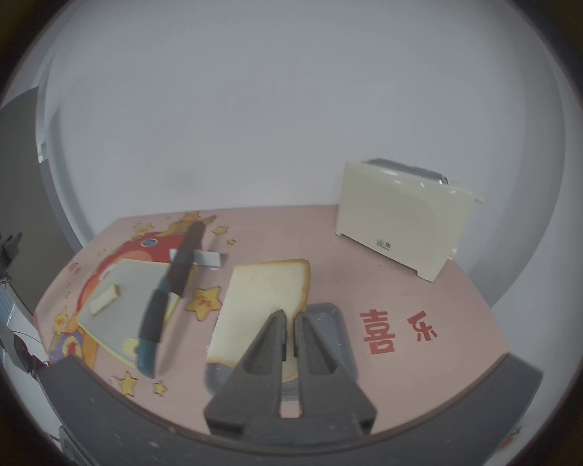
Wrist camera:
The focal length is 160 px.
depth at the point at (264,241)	13.1 inches
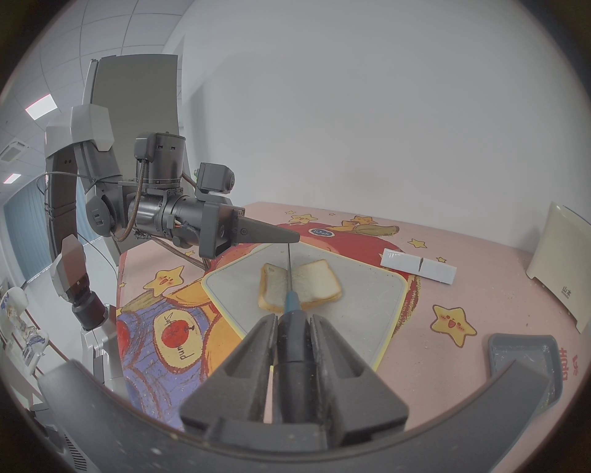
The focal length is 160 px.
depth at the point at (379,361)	4.2 inches
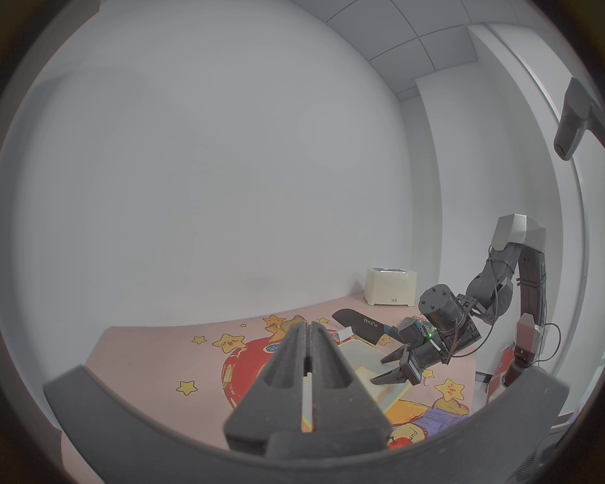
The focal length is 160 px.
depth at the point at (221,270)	17.9 inches
